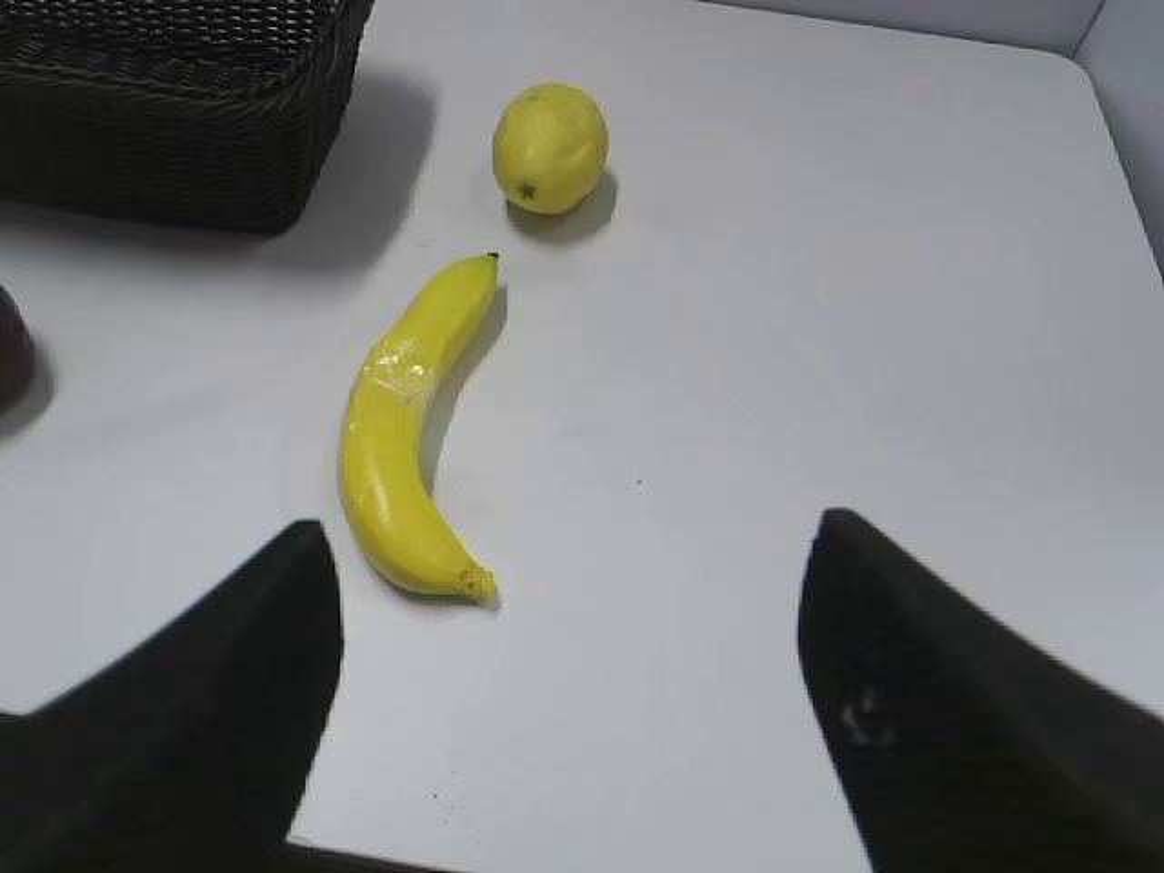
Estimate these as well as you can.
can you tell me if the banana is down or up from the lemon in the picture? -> down
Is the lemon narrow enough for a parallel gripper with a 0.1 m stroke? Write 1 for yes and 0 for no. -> 1
